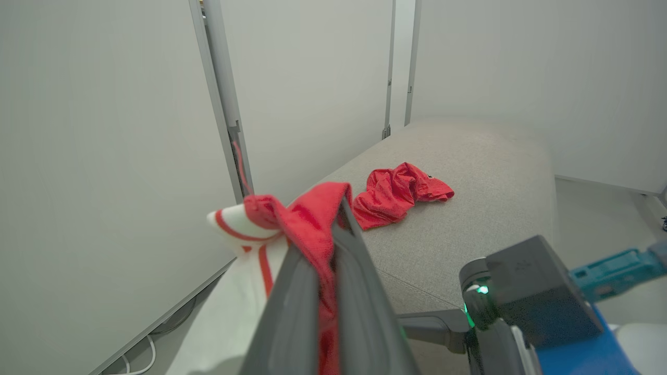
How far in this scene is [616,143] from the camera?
108.3 cm

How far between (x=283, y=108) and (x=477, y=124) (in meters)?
0.810

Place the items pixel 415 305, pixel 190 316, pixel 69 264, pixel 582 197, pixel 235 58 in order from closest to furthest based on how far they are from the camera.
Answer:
pixel 415 305 < pixel 69 264 < pixel 235 58 < pixel 190 316 < pixel 582 197

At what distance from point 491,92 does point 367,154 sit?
2.768ft

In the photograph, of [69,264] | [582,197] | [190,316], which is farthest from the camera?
[582,197]

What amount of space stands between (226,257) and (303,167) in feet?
1.393

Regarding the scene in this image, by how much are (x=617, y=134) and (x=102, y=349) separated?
6.370 feet

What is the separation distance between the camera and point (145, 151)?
53.8 cm

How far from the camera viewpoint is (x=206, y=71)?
61.3cm

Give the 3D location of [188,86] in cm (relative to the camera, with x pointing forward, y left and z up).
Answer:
(58.5, 33.7, 21.5)

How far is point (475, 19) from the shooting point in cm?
113.8

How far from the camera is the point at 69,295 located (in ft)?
1.545

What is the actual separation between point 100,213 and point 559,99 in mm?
1671

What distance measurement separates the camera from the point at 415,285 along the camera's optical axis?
0.398m

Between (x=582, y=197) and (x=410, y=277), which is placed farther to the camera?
(x=582, y=197)

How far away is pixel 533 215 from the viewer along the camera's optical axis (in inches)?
19.90

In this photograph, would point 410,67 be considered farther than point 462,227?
Yes

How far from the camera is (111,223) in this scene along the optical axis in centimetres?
51.0

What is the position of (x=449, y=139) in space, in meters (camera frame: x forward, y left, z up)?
(0.864, -0.396, 0.135)

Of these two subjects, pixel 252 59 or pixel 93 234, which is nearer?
pixel 93 234

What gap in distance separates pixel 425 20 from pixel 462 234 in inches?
47.23

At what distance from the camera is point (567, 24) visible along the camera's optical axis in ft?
3.265

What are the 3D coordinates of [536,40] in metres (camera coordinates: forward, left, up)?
(1.069, -0.880, 0.600)
